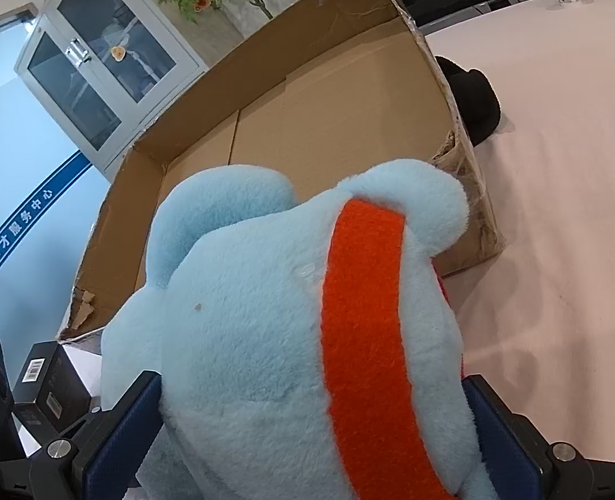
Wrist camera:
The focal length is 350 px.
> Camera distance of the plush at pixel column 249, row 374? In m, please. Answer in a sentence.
The plush at pixel column 249, row 374 is at a depth of 0.083 m.
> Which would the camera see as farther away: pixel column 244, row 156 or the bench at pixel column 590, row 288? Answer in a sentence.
Given pixel column 244, row 156 and the bench at pixel column 590, row 288, the farther one from the lens is pixel column 244, row 156.
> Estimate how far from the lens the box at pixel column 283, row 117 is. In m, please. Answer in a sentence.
Looking through the camera, the box at pixel column 283, row 117 is about 0.352 m away.
